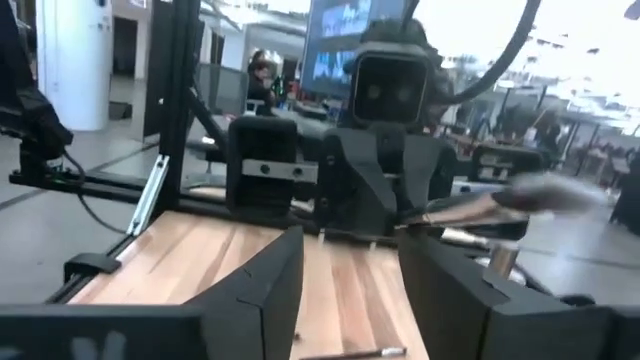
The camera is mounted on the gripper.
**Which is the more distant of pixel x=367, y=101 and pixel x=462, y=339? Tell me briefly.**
The more distant is pixel x=367, y=101.

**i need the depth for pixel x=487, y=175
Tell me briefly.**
19.5 centimeters.

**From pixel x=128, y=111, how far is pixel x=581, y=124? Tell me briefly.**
Approximately 553.0 centimeters.

